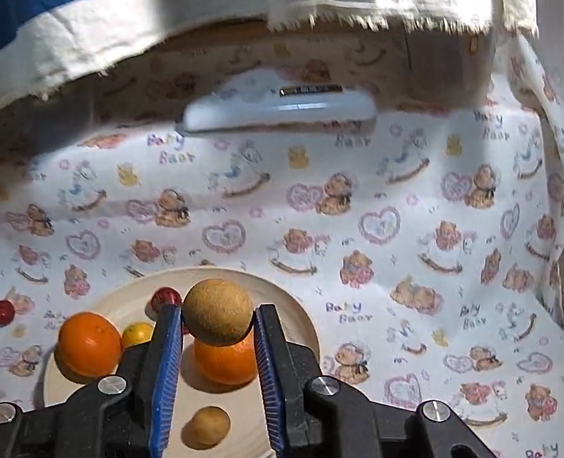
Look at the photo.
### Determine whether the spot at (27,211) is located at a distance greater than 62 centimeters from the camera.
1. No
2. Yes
1

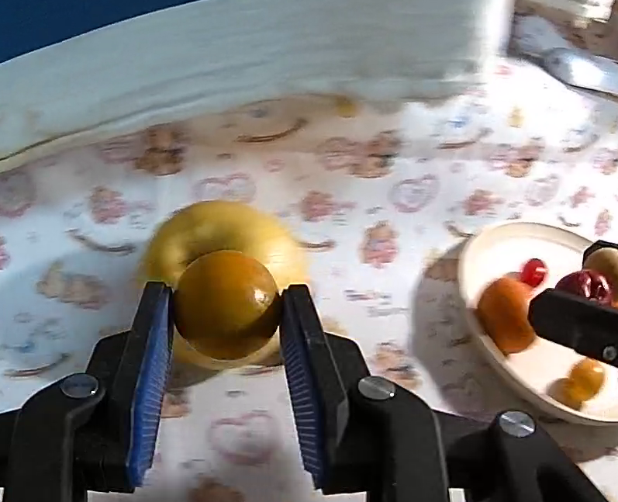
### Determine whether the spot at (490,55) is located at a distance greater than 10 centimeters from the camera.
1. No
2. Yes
2

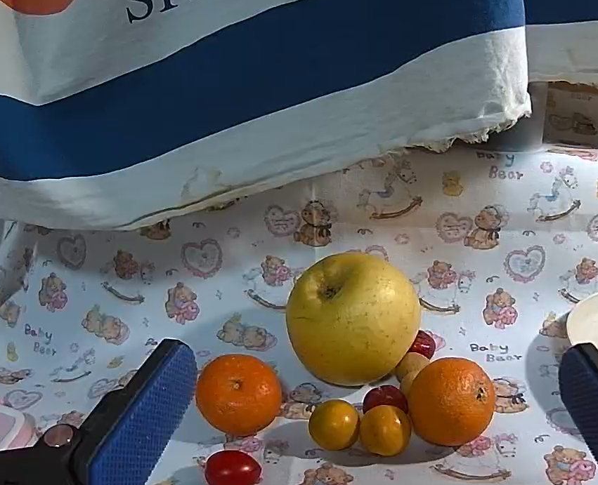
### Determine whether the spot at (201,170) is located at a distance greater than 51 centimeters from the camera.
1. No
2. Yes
1

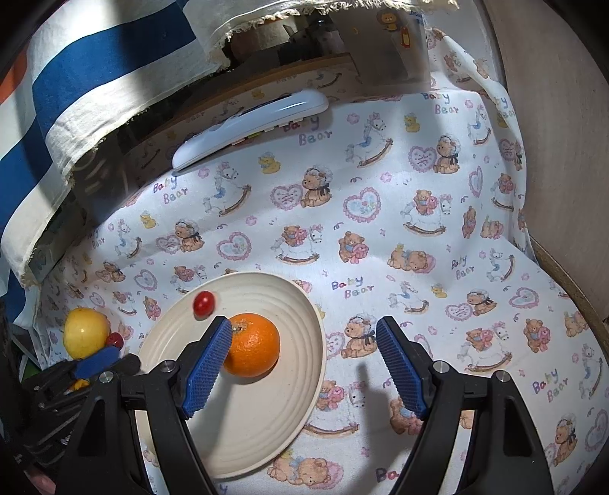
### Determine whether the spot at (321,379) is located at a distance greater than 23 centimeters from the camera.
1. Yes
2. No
2

